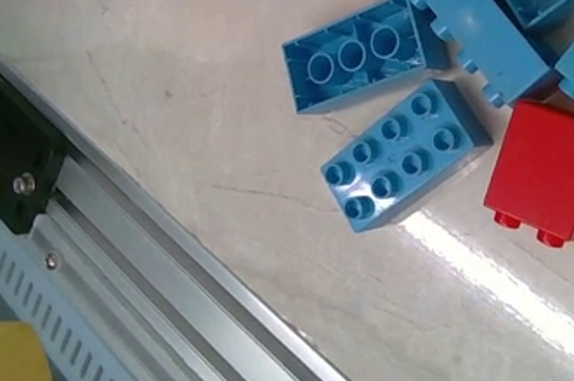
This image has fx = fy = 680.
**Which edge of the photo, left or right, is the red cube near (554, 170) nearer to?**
Right

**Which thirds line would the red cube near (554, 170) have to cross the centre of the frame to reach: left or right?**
Left

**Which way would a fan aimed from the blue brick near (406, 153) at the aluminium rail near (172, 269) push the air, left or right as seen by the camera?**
Left

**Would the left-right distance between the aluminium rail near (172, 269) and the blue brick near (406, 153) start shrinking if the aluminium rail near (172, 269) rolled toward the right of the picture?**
Yes

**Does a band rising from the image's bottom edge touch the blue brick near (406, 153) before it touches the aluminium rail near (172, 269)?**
No

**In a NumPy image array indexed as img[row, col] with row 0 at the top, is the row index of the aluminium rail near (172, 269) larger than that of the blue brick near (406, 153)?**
Yes

